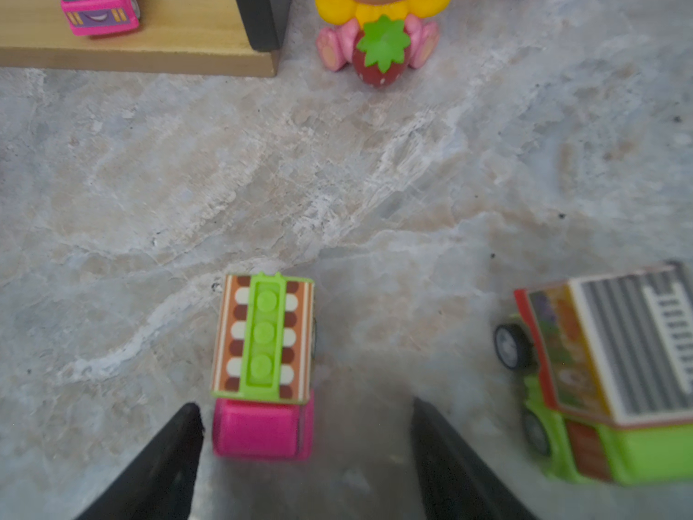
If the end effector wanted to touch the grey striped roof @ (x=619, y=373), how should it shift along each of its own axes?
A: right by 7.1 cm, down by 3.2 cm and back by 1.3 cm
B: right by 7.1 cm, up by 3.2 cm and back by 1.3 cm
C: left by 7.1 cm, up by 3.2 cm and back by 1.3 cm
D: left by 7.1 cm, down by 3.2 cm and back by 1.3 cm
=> B
